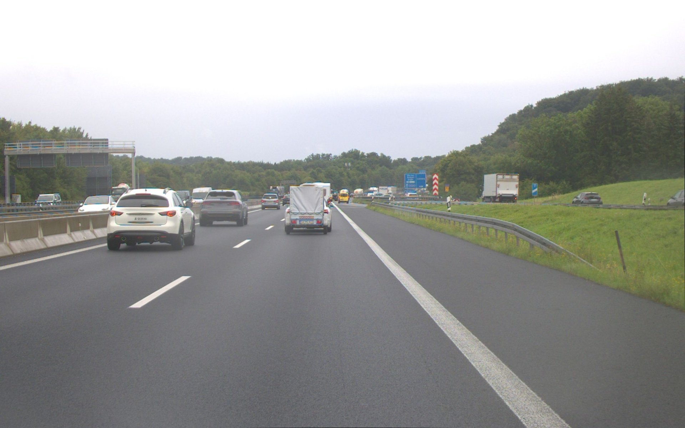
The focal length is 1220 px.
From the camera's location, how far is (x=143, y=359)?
1101cm

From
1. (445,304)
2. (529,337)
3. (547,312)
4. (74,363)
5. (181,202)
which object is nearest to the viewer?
(74,363)

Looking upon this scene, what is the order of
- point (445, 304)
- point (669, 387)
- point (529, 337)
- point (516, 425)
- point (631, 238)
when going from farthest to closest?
1. point (631, 238)
2. point (445, 304)
3. point (529, 337)
4. point (669, 387)
5. point (516, 425)

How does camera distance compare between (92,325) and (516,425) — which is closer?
(516,425)

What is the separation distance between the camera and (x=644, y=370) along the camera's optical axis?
10.7 m

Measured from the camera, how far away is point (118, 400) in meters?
8.98

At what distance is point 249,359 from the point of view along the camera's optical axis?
11.2 meters

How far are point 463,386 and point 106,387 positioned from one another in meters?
2.82

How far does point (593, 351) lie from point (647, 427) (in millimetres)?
3977

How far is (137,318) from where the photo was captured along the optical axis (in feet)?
48.2

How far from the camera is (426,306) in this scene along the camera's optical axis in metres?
16.4

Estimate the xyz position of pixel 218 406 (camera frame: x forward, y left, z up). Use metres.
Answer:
(8.69, 0.87, -1.39)

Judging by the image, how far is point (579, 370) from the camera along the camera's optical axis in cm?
1054

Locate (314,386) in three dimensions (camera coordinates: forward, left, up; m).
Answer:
(9.73, 0.20, -1.40)

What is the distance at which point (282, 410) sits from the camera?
8519 mm

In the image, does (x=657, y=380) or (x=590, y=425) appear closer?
(x=590, y=425)

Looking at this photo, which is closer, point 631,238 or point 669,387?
point 669,387

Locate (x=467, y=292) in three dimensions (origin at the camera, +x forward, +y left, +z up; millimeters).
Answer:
(18975, -1974, -1273)

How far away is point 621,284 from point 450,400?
1204cm

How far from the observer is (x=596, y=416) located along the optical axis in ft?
27.9

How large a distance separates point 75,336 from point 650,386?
6247 mm

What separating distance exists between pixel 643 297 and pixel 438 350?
23.2ft

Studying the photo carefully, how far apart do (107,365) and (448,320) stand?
528 centimetres
